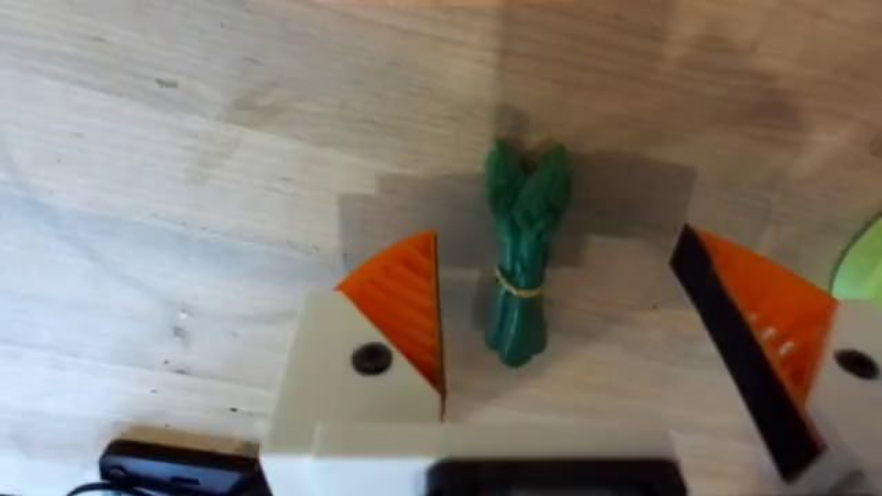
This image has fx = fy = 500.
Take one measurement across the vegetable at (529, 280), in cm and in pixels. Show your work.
True size ≈ 9.4 cm
Edges: (529, 153), (529, 360)
Size in pixels = 360 - 153 = 207 px
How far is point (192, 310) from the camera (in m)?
0.23
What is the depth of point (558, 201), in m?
0.19
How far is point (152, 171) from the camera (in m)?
0.20
